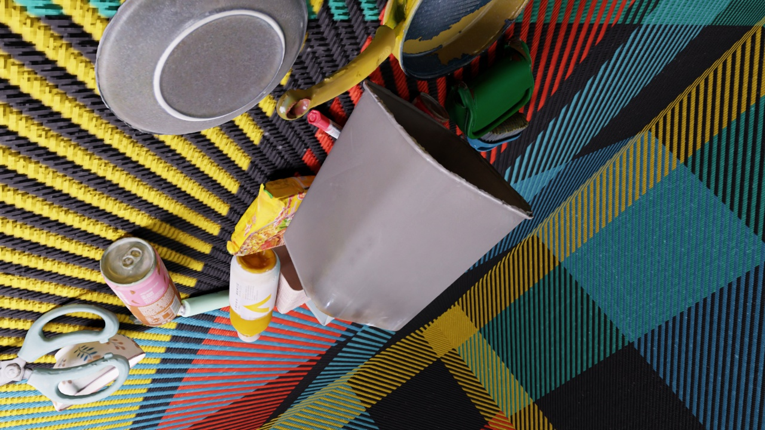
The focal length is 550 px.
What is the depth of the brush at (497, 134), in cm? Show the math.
Opposite edges: (472, 147), (527, 120)
True span across the view ≈ 10.7 cm
Span in the image = √((527 − 472)² + (147 − 120)²) = 61 px
Distance from the camera = focal length × true span ÷ span in the image = 550 × 10.7 ÷ 61 = 96.5 cm
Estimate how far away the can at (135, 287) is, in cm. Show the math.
Opposite edges: (112, 243), (174, 318)
True span across the view ≈ 11.1 cm
Span in the image = √((174 − 112)² + (318 − 243)²) = 97 px
Distance from the camera = focal length × true span ÷ span in the image = 550 × 11.1 ÷ 97 = 62.9 cm
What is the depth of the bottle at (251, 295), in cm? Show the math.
Opposite edges: (257, 252), (252, 342)
True span across the view ≈ 13.4 cm
Span in the image = √((257 − 252)² + (342 − 252)²) = 90 px
Distance from the camera = focal length × true span ÷ span in the image = 550 × 13.4 ÷ 90 = 81.9 cm
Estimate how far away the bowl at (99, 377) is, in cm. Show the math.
Opposite edges: (51, 400), (143, 350)
True span across the view ≈ 13.0 cm
Span in the image = √((143 − 51)² + (400 − 350)²) = 105 px
Distance from the camera = focal length × true span ÷ span in the image = 550 × 13.0 ÷ 105 = 68.1 cm
